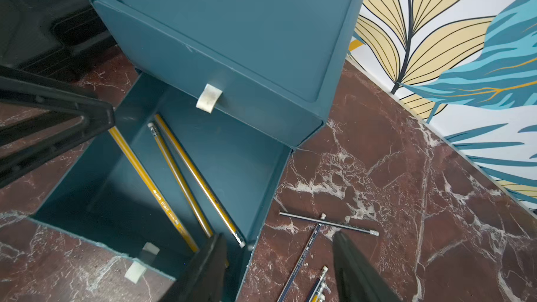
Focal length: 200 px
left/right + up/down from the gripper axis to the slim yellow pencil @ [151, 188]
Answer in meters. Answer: 0.143 meters left, 0.067 meters down
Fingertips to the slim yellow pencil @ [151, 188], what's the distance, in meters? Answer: 0.192 meters
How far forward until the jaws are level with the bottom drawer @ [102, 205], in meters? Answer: 0.100 meters
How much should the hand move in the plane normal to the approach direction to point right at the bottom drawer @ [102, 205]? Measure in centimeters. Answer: 19.8 centimeters left, 8.3 centimeters down
